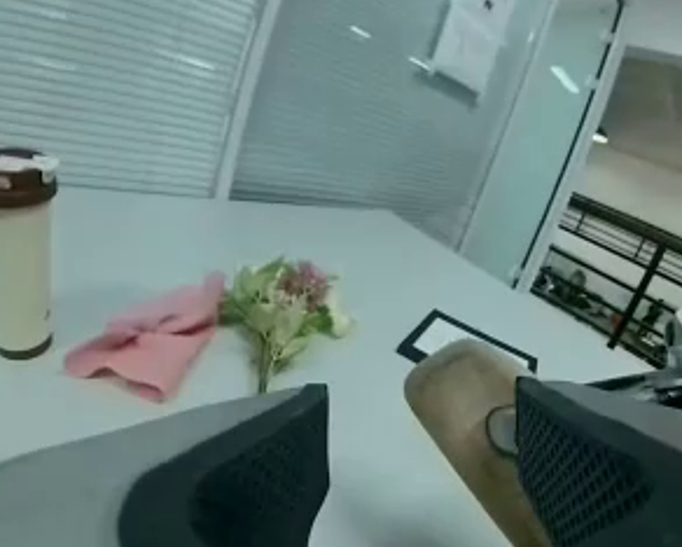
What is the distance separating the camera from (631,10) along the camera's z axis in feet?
4.581

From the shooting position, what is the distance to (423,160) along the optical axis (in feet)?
3.852

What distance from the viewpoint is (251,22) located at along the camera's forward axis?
673 mm

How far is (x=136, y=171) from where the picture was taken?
736 millimetres

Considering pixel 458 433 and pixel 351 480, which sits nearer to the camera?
pixel 458 433

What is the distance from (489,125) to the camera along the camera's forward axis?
1267 mm

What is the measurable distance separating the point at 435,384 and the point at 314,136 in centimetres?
82.6

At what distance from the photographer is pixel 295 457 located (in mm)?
84

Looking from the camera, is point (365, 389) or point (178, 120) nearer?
point (365, 389)

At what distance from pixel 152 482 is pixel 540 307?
33.87 inches

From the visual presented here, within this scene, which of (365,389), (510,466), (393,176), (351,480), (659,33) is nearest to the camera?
(510,466)

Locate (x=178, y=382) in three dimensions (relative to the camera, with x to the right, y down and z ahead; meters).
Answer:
(-0.166, 0.113, 0.358)

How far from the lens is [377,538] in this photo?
26.6 cm

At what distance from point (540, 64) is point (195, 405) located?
5.862ft

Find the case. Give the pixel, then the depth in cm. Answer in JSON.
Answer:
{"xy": [477, 454], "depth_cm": 19.5}

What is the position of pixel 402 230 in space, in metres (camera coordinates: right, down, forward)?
(0.180, -0.125, 1.022)

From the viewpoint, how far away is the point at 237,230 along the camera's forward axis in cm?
72.7

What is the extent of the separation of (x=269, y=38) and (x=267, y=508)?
2.884ft
